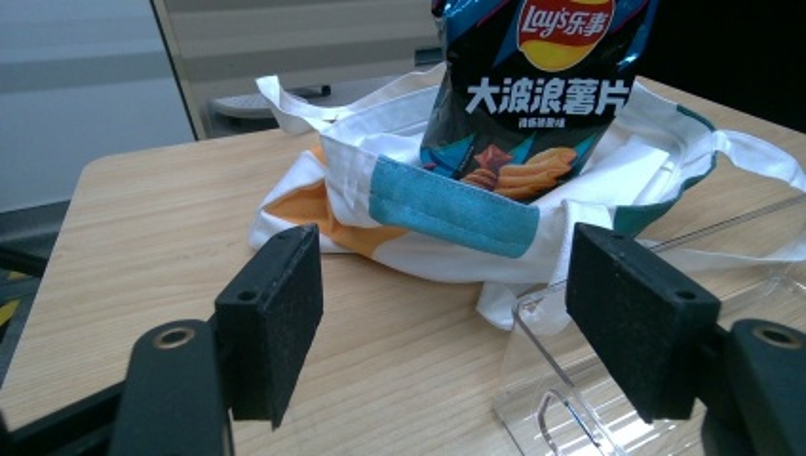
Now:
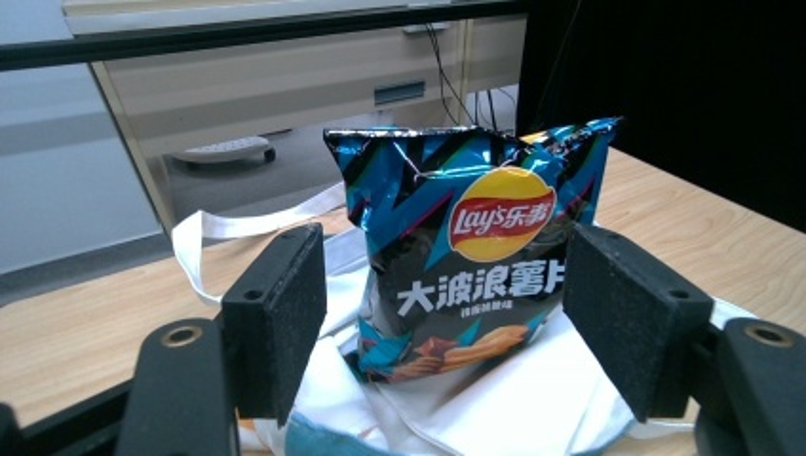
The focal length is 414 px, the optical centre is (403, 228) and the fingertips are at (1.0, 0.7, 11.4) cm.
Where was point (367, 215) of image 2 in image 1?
[449, 7]
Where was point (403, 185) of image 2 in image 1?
out of view
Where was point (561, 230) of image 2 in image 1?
[614, 49]
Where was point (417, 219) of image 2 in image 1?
[492, 8]
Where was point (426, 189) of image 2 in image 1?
out of view
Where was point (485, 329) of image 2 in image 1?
[538, 148]
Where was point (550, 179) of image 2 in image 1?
out of view
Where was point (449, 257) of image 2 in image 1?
[515, 57]
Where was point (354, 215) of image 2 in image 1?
[437, 7]
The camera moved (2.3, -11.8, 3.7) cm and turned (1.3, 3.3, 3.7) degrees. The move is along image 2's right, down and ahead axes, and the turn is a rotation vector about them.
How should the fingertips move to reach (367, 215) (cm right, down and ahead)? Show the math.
Match in image 1: (449, 7)
Lens distortion: small
With the camera's turn undone = (449, 7) rotated by (-1.3, -3.3, -3.7) degrees = (411, 18)
Shift in y = 18 − 215 = -197 px
Pixels from centre = 18 − 228 = -210 px
Depth = (focal length × move down − pixels from centre × move ahead) ÷ shift = (414 × (-11.8) − (-210) × 3.7) ÷ (-197) = (-4885.2 − (-777)) ÷ (-197) = -4108.2 ÷ (-197) = 20.9 cm
Right of the camera = (x − centre x) × depth ÷ focal length = (367 − 403) × 20.9 ÷ 414 = -1.8 cm
Down from the camera = (y − centre y) × depth ÷ focal length = (215 − 228) × 20.9 ÷ 414 = -0.7 cm
Offset = (right, down, depth) − fingertips = (-1.8, -0.7, 20.9) − (1.0, 0.7, 11.4) = (-2.8, -1.4, 9.5) cm
Would the fingertips close on that exact spot? no
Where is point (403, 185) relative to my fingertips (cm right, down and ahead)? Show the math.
Match in image 1: out of view, so can't triangulate
Estimated depth ≈ 19.8 cm
Right of the camera = (x − centre x) × depth ÷ focal length = (403 − 403) × 19.8 ÷ 414 = 0.0 cm
Down from the camera = (y − centre y) × depth ÷ focal length = (185 − 228) × 19.8 ÷ 414 = -2.1 cm
Offset = (right, down, depth) − fingertips = (0.0, -2.1, 19.8) − (1.0, 0.7, 11.4) = (-1.0, -2.8, 8.4) cm
Would the fingertips close on that exact spot? no
